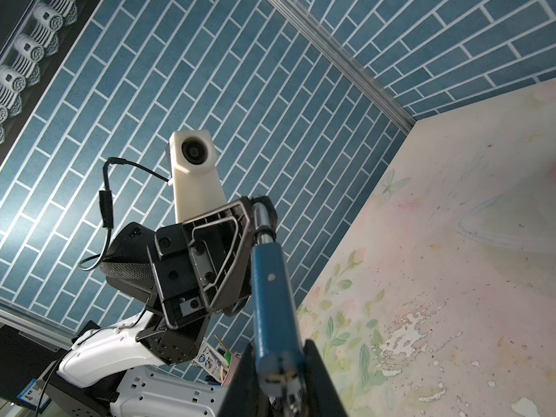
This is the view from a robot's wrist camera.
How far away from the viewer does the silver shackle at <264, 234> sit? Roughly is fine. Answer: about 10 cm
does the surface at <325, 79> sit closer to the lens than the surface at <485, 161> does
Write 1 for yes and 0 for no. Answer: 0
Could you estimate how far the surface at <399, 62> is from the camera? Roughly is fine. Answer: about 60 cm
